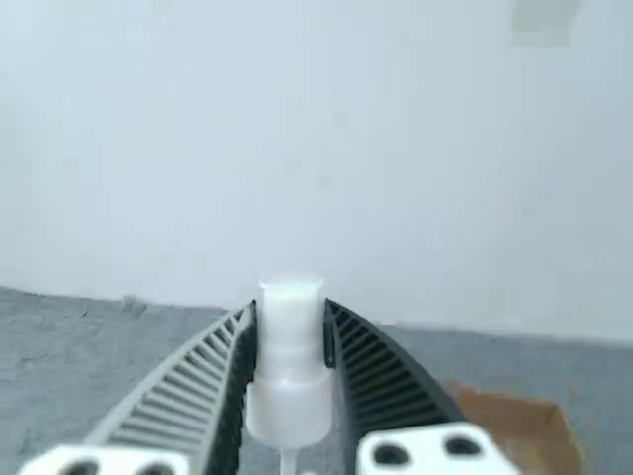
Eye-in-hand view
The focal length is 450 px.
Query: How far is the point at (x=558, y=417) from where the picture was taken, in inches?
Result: About 17.9 in
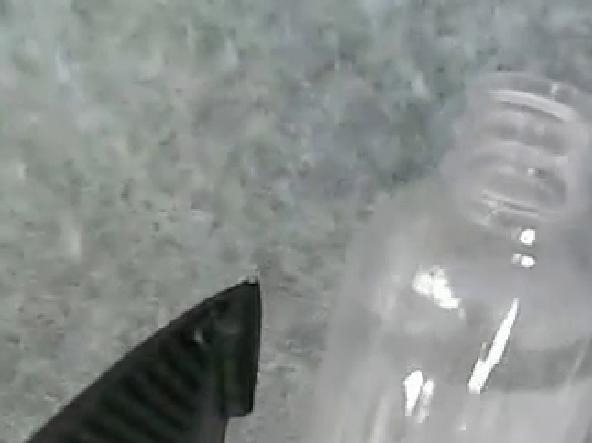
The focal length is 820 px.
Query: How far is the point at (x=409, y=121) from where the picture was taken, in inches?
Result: About 5.3 in
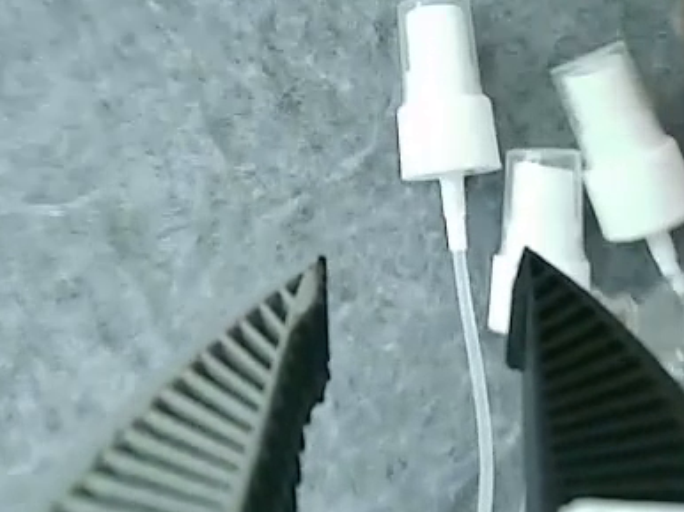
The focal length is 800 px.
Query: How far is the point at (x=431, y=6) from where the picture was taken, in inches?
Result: About 7.4 in
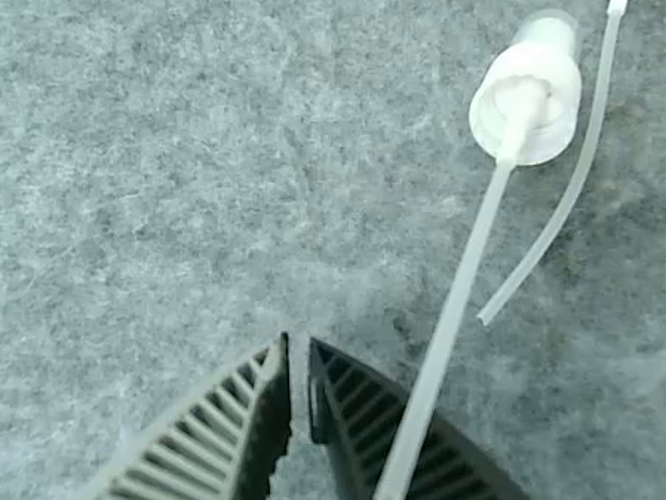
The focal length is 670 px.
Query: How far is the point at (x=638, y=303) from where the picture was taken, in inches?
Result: About 5.7 in
